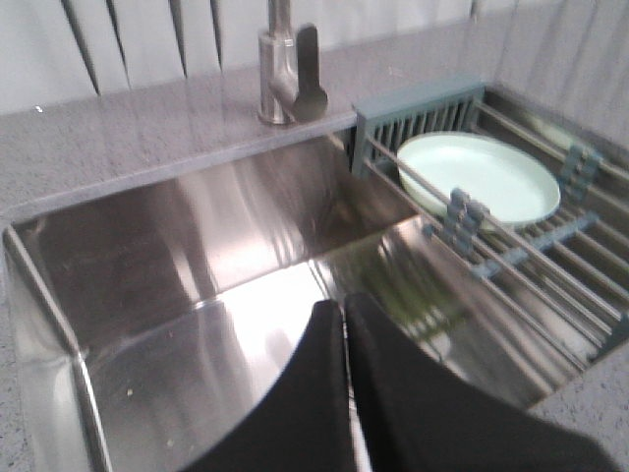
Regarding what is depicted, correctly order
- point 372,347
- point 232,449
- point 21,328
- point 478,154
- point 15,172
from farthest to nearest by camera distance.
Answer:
1. point 478,154
2. point 15,172
3. point 21,328
4. point 372,347
5. point 232,449

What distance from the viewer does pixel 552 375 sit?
0.524m

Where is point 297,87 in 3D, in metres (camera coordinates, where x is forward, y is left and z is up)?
(0.461, 0.005, 0.122)

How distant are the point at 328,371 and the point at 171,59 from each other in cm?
54.2

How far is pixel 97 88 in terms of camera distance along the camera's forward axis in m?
0.539

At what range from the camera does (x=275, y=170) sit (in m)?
0.523

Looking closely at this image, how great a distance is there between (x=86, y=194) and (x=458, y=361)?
1.406 feet

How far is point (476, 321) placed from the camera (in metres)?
0.608

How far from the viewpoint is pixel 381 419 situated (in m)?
0.070

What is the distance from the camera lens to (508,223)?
0.487 meters

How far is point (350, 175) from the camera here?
582mm

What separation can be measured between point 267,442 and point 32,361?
326 millimetres

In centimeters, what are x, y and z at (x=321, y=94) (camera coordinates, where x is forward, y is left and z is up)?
(46.2, -1.8, 11.5)

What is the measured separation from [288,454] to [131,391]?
448 mm

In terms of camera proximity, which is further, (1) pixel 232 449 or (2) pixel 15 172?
(2) pixel 15 172

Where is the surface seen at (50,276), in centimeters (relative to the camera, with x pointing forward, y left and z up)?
(43.4, 22.4, -5.5)

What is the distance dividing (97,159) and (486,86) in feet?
1.522

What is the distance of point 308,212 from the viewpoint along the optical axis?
0.576 metres

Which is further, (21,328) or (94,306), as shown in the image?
(94,306)

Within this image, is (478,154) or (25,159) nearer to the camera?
(25,159)

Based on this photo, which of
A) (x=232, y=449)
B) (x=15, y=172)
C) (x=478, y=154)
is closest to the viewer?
(x=232, y=449)

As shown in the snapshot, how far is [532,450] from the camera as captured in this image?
0.183 feet

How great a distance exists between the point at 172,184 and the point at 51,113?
0.167 metres
